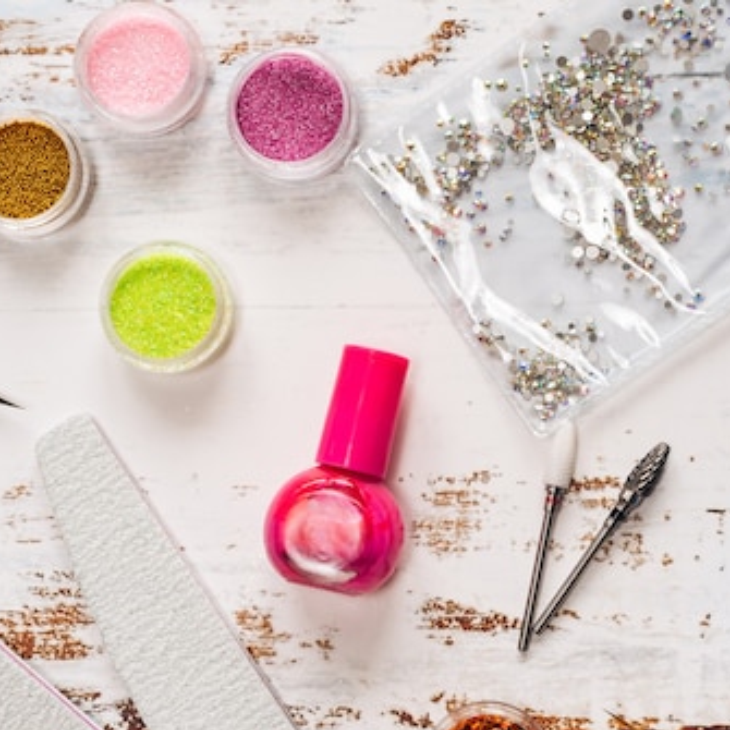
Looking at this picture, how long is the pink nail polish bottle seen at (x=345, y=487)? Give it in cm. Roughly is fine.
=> 5
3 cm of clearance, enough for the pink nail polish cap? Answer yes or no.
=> Yes.
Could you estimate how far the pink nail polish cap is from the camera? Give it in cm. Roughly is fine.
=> 50
